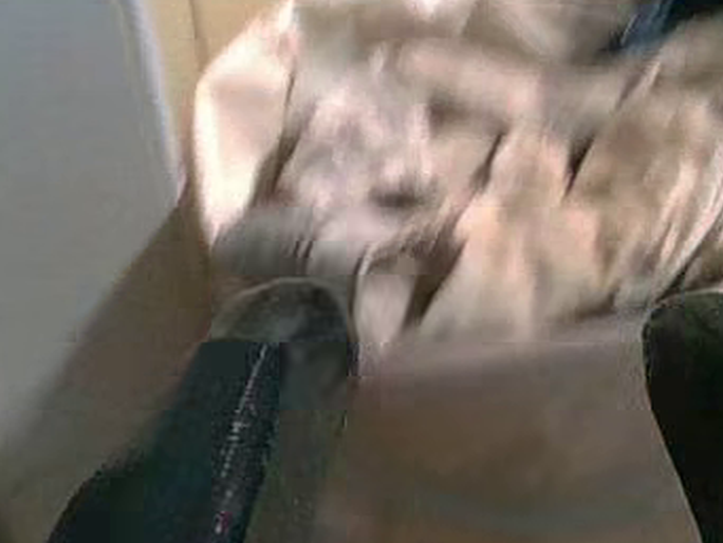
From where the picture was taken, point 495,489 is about 38.5 cm away.
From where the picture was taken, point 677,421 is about 9.5 cm away.
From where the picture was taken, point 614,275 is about 38.1 cm away.
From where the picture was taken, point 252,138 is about 45.2 cm away.
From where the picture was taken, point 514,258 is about 35.3 cm away.
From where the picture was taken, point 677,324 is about 9.6 cm away.
